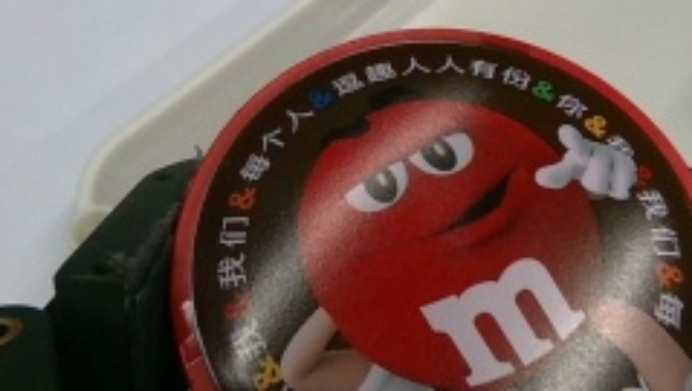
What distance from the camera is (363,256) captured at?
7.6 cm

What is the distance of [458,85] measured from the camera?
84 millimetres

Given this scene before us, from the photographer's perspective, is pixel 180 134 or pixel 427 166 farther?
pixel 180 134

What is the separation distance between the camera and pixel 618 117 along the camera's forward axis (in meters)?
0.083

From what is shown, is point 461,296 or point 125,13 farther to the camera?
point 125,13

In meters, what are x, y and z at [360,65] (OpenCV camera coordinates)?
(0.002, -0.018, 0.084)

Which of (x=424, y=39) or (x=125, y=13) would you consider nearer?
(x=424, y=39)

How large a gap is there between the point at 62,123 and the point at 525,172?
223 millimetres

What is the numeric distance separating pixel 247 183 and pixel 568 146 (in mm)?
42

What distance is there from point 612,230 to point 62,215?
0.208m

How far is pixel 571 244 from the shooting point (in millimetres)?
76

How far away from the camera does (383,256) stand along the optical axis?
0.076 meters

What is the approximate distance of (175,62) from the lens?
0.881ft

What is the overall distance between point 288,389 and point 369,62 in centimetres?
4.3

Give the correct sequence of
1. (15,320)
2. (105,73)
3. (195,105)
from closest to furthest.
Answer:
(15,320), (195,105), (105,73)

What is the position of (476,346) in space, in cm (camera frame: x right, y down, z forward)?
(1.5, 1.7, 7.2)

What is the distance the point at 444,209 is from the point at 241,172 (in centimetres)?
2.6

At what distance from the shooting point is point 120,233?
0.255 feet

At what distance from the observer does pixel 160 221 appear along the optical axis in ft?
0.262

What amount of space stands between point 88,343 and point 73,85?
220 mm

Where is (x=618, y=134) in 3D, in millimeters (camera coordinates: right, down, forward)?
(36, -8, 82)

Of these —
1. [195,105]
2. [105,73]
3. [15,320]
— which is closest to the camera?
[15,320]

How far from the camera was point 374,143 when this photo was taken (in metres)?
0.081
